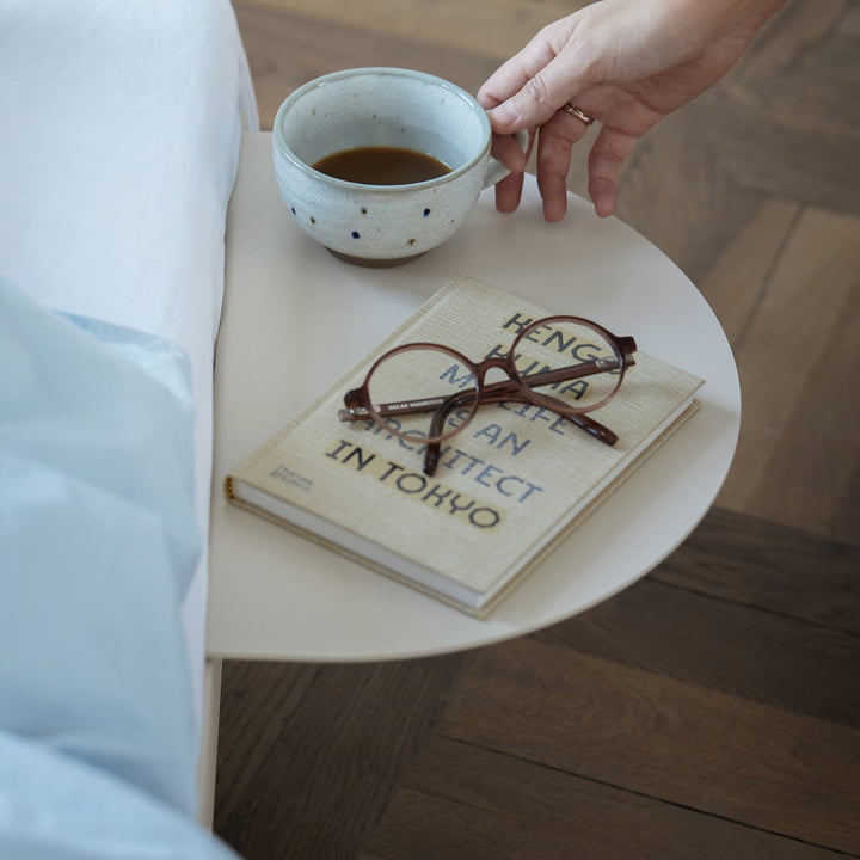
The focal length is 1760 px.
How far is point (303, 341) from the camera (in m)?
0.881
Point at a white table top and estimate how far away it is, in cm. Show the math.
Location: (357, 312)
Edges: (214, 484), (723, 337)
Apparent size = sqrt((723 - 214)**2 + (484 - 337)**2) = 530 px
Physical size ~ 25.8 cm
Depth = focal length * physical size / apparent size = 1760 * 25.8 / 530 = 85.7 cm
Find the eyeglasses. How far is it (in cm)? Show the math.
Location: (462, 386)
Edges: (338, 412), (634, 360)
Apparent size = sqrt((634 - 338)**2 + (412 - 360)**2) = 301 px
Physical size ~ 14.2 cm
Depth = focal length * physical size / apparent size = 1760 * 14.2 / 301 = 83.0 cm
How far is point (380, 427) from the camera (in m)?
0.804
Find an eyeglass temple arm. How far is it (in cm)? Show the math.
Location: (489, 389)
Edges: (338, 416), (634, 361)
Apparent size = sqrt((634 - 338)**2 + (416 - 361)**2) = 301 px
Physical size ~ 13.9 cm
Depth = focal length * physical size / apparent size = 1760 * 13.9 / 301 = 81.3 cm
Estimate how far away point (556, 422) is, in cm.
81.4
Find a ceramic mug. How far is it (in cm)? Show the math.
Location: (382, 126)
Edges: (275, 161), (523, 145)
Apparent size = sqrt((523 - 275)**2 + (161 - 145)**2) = 249 px
Physical size ~ 12.8 cm
Depth = focal length * physical size / apparent size = 1760 * 12.8 / 249 = 90.5 cm
